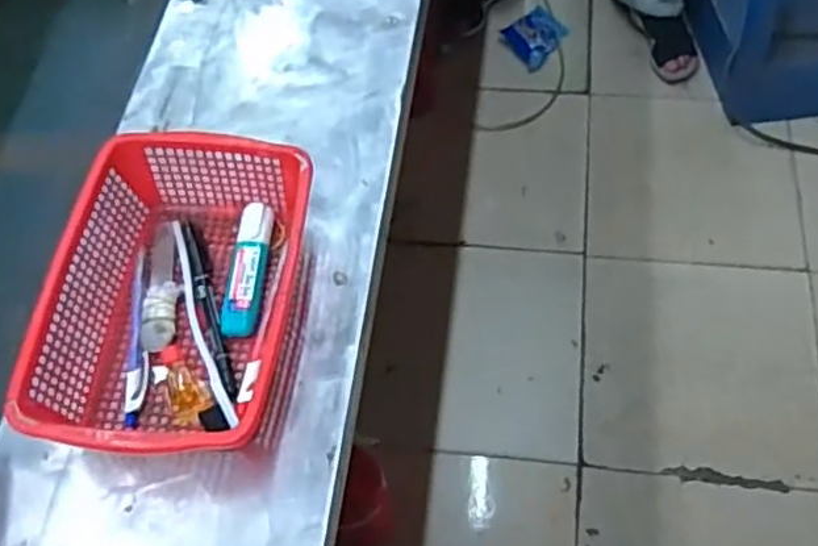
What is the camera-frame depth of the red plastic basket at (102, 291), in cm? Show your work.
Edge pixels: (156, 132), (156, 454)
Physical span across the line of sight ~ 22.0 cm
Apparent span = 454 - 132 = 322 px
Focal length ~ 790 px
Distance = focal length * physical span / apparent span = 790 * 22.0 / 322 = 54.0 cm
